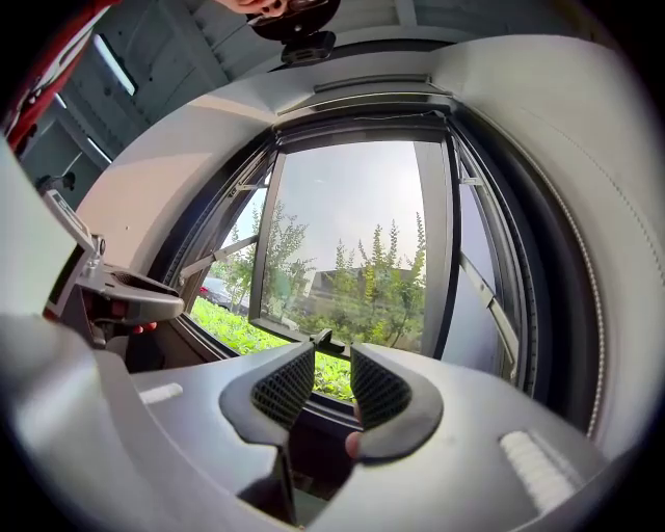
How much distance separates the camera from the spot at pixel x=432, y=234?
0.427 metres.
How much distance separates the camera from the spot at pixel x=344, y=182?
0.525 metres.
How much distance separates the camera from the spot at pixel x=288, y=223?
0.590 metres.
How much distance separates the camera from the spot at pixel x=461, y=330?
0.327 metres.
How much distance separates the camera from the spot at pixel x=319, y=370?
0.550 metres.
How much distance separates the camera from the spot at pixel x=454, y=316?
0.345 metres.
